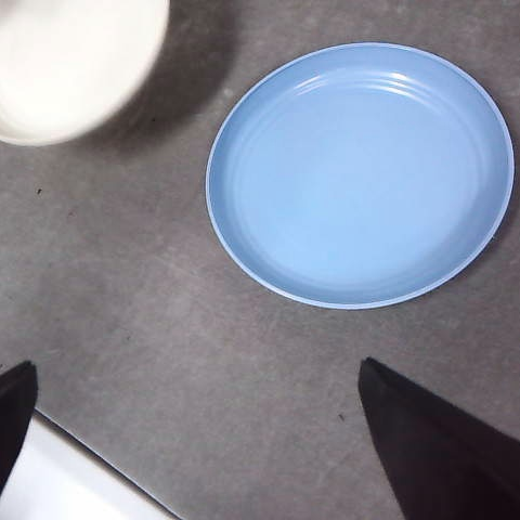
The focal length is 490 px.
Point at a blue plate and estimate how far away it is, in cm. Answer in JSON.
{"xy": [361, 170], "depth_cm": 35.5}
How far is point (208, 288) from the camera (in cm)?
36.5
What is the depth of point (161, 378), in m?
0.35
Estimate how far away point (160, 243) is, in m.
0.39
